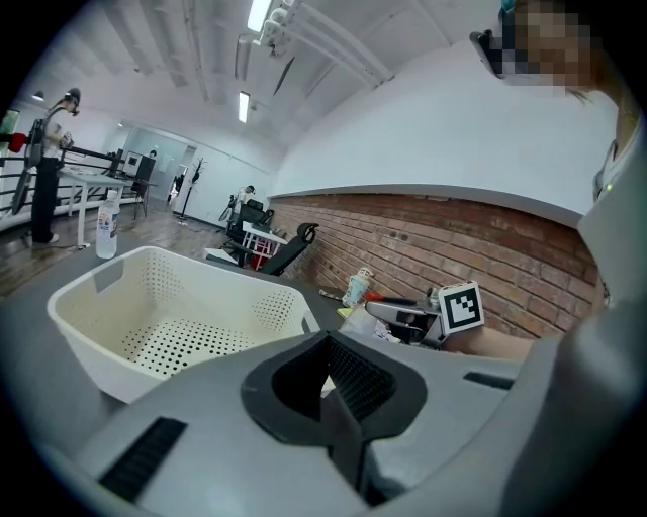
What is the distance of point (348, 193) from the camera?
122.5 cm

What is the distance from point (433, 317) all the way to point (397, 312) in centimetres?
5.7

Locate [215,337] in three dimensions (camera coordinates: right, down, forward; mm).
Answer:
(-242, 181, 275)

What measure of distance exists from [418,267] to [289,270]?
1.391m

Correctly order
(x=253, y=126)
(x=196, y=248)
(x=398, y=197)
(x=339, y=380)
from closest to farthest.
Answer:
(x=339, y=380) < (x=398, y=197) < (x=196, y=248) < (x=253, y=126)

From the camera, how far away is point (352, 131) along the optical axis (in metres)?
1.206

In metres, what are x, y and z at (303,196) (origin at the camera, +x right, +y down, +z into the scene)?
(-0.296, -0.857, 2.069)

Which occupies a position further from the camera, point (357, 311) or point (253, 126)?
point (253, 126)

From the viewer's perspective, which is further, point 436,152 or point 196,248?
point 196,248

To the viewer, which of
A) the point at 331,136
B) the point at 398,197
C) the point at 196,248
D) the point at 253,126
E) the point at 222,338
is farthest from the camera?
the point at 253,126

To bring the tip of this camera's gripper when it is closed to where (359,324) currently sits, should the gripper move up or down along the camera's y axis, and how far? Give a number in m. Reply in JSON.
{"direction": "down", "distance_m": 0.073}

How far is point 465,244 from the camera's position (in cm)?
49.1

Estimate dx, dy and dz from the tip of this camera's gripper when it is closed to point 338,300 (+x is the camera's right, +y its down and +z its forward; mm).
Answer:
(64, 182, 693)

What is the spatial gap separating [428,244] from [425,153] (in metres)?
0.446

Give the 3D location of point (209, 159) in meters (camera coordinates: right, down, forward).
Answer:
(-3.227, -2.755, 3.259)

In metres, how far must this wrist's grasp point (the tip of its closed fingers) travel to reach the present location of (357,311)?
0.192

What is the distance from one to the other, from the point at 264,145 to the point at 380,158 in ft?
15.058

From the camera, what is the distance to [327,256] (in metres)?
1.233

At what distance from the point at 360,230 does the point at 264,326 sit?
2.785 feet

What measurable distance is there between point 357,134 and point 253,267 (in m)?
2.509

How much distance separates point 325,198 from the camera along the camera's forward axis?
1537mm

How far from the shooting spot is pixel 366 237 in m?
0.950

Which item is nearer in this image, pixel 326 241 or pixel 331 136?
pixel 326 241

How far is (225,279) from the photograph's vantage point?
29.7cm

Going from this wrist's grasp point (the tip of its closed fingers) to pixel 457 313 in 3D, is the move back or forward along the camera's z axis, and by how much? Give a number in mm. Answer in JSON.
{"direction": "forward", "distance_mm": 64}

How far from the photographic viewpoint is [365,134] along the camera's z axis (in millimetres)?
1017

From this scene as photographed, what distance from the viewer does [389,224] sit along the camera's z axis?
82.9 centimetres
